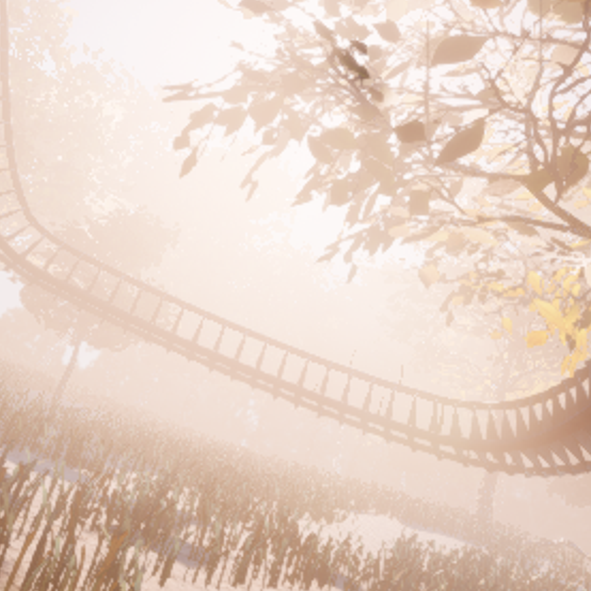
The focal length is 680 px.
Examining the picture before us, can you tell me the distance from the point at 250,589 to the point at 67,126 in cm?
4119

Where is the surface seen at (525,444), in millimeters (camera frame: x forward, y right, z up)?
(19134, 6539, -4118)

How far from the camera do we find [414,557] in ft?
61.8

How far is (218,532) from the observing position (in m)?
14.5

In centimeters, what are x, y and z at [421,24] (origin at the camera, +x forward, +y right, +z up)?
(1366, 264, 566)

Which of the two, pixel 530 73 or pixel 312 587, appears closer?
pixel 530 73

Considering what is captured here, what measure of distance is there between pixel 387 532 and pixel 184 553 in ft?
59.1

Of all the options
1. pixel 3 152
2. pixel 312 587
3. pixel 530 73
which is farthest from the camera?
pixel 3 152

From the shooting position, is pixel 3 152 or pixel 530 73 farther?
pixel 3 152

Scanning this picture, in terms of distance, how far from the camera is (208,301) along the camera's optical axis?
68.6m

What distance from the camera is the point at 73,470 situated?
69.6 ft

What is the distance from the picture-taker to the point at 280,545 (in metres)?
14.4

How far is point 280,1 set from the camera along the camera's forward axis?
1005 centimetres

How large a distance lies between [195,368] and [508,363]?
33756 millimetres

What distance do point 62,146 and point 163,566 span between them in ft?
129

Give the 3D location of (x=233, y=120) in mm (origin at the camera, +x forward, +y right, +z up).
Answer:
(9904, -875, 2598)

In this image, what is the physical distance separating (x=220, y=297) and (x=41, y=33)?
30.6 meters

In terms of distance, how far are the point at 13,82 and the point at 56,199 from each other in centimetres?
837

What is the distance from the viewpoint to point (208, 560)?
15.1 m

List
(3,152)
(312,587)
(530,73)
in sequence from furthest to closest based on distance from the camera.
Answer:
(3,152), (312,587), (530,73)

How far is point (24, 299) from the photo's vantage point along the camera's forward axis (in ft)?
130

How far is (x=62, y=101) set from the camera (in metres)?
46.6
